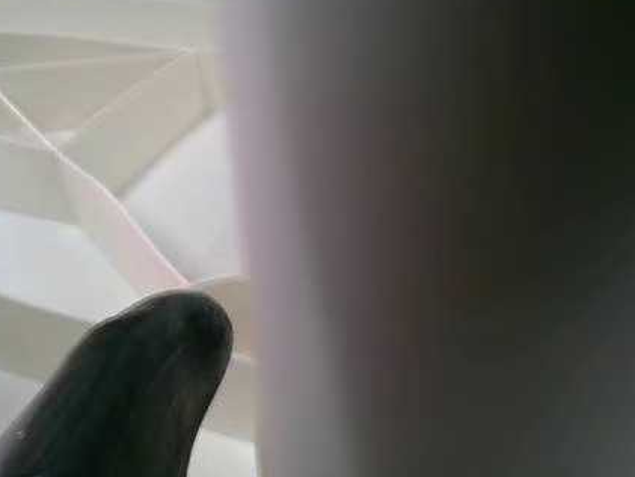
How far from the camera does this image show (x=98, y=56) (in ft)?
1.120

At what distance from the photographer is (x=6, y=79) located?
311 mm

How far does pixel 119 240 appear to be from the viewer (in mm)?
224

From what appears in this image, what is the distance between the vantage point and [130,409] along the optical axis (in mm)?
68

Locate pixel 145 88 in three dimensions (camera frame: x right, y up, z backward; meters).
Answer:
(-0.082, 0.071, -0.295)

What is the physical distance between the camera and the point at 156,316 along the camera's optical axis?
78mm

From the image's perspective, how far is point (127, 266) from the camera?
21.5 centimetres

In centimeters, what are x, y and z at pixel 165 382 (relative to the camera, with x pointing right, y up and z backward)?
(-1.8, -1.7, -7.4)

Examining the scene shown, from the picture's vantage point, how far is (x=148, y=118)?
28.2 cm

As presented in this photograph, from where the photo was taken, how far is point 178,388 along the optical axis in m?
0.079

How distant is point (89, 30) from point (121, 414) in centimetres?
34.0

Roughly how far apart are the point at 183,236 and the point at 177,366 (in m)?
0.159

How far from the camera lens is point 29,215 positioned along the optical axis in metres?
0.234

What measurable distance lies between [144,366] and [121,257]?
0.508 feet

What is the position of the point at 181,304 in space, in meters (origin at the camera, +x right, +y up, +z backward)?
(-0.018, -0.009, -0.084)
